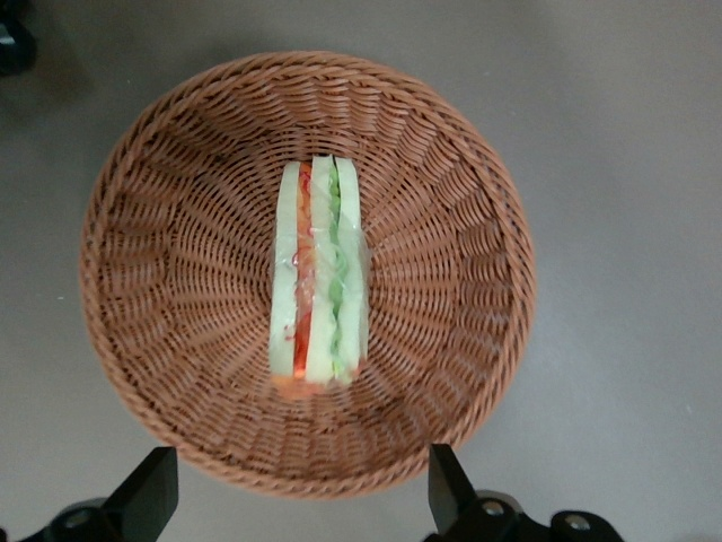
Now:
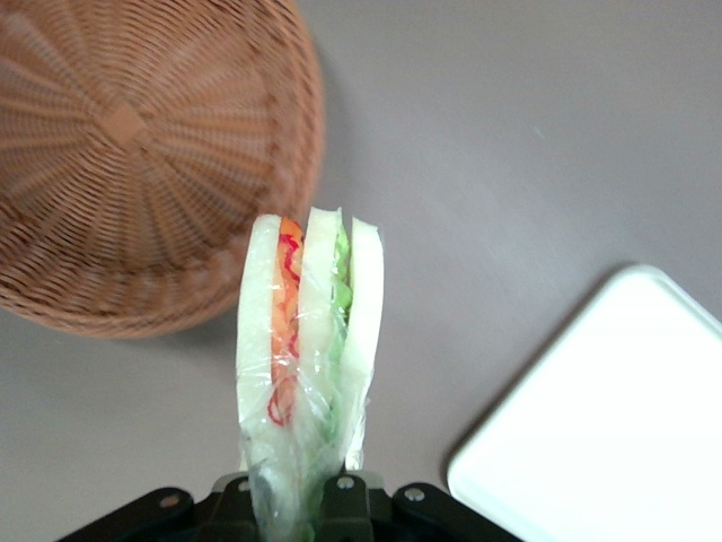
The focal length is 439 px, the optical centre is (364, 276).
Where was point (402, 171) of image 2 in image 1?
[546, 394]
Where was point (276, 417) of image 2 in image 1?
moved
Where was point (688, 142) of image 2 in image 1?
out of view
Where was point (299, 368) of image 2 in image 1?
moved
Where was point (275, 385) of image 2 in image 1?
moved
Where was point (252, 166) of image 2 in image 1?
[414, 355]
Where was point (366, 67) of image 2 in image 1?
[552, 292]
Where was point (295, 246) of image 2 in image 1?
moved
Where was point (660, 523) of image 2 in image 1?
out of view
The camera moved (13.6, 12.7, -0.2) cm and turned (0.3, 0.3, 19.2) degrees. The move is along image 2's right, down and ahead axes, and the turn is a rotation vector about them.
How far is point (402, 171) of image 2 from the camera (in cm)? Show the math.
In image 1: (546, 394)
Lens distortion: small
Without the rotation = (546, 394) rotated by (-0.3, -0.3, -19.2) degrees = (573, 330)
Disparity in x = 573 - 402 = 171 px
Pixels from centre = 573 - 364 = 209 px
Depth = (focal length × move right - pixels from centre × move ahead) / disparity = (439 × 13.6 - 209 × (-0.2)) / 171 = (5970.4 - (-41.8)) / 171 = 6012.2 / 171 = 35.2 cm
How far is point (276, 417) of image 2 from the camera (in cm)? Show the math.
In image 1: it moved, so can't triangulate
Depth ≈ 11.9 cm
